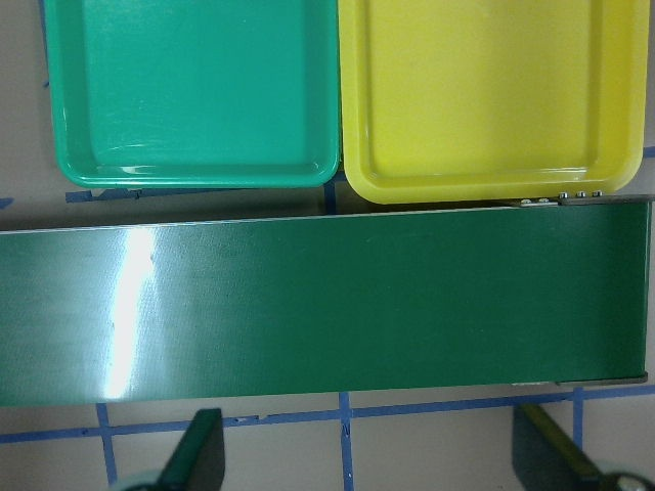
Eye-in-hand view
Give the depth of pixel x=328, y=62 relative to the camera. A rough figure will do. approximately 41 centimeters
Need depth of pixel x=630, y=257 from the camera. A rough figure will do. approximately 39 centimeters
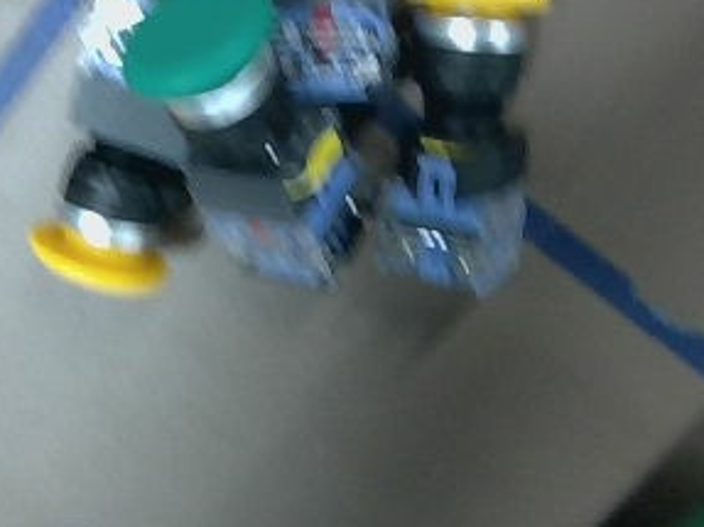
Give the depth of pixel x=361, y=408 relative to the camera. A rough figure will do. approximately 35 centimeters
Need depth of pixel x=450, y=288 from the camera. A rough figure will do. approximately 33 centimeters
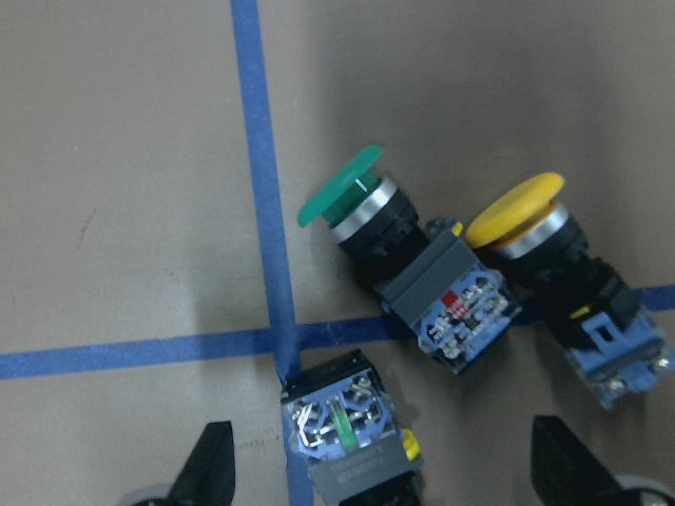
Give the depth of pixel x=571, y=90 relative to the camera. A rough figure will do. approximately 19 centimeters
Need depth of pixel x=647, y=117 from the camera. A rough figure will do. approximately 19 centimeters
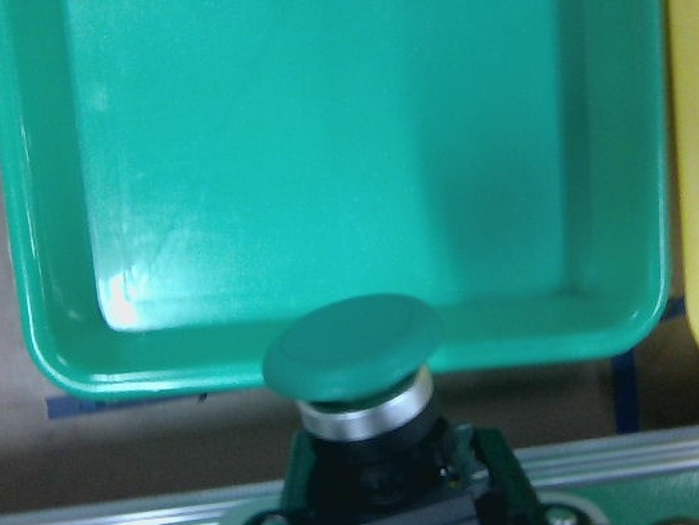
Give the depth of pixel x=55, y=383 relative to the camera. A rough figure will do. approximately 25 centimeters
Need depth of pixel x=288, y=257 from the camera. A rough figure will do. approximately 27 centimeters
